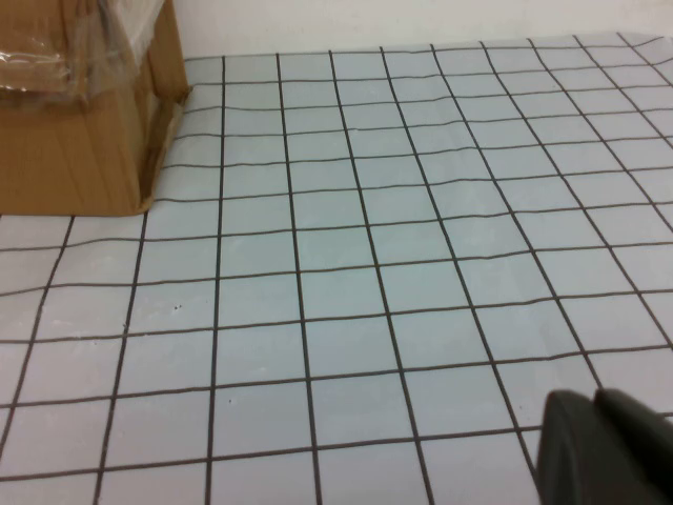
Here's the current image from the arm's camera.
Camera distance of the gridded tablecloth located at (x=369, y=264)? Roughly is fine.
about 40 centimetres

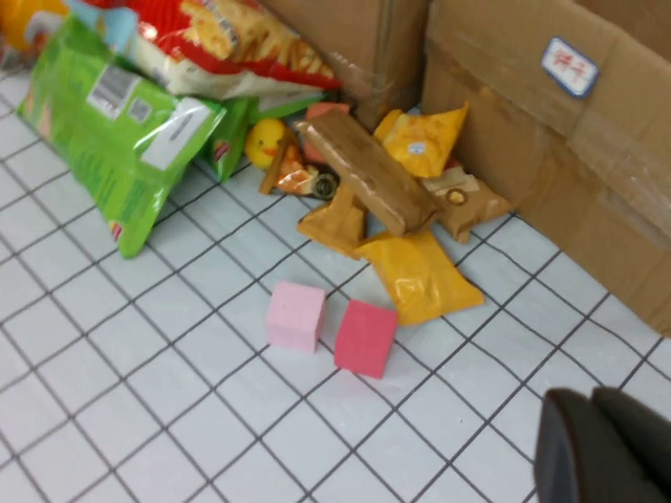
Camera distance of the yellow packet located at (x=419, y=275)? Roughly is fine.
about 46 centimetres

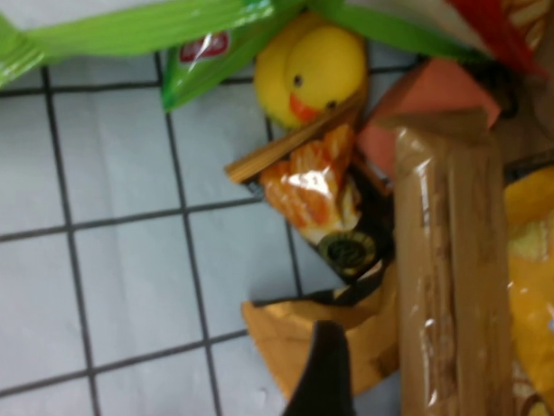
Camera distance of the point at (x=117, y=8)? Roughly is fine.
about 13 centimetres

